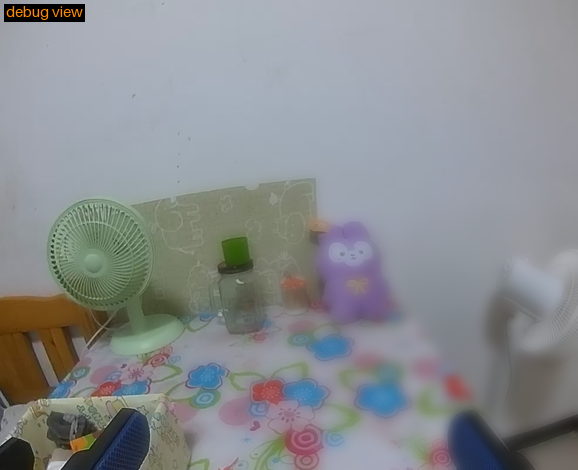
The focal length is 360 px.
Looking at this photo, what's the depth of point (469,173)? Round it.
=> 79 centimeters.
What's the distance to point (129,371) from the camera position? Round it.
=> 59 centimeters.
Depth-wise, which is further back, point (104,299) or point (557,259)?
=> Point (557,259).
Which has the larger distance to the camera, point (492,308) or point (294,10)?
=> Point (492,308).
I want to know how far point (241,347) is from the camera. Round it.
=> 64 centimeters.
